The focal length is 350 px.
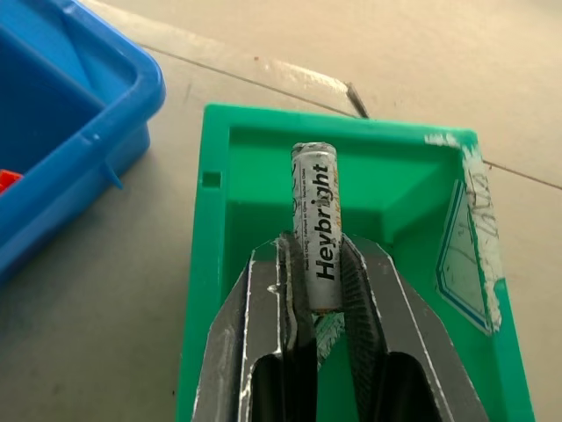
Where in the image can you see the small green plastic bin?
(421, 220)

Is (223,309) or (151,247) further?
(151,247)

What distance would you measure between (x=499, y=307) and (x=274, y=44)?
0.236 m

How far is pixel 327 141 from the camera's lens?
13.7 cm

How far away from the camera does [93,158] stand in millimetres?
133

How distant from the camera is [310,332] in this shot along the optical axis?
6.4 cm

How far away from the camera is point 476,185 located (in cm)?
13.7

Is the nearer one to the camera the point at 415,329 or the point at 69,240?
the point at 415,329

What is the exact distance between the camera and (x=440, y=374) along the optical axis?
5.5 cm

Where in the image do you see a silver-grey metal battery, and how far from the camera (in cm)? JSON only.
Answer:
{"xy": [315, 226], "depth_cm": 9.2}

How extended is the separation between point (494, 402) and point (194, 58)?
0.850 feet

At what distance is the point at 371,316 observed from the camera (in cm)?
6.3

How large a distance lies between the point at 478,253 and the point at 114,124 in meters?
0.147

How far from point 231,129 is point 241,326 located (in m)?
0.089

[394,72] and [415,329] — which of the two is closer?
[415,329]

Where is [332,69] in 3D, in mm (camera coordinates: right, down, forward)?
(43, -111, 271)

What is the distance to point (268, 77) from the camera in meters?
0.255

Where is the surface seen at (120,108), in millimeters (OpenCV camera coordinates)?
(-63, -41, 138)

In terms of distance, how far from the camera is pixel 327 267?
0.285 feet
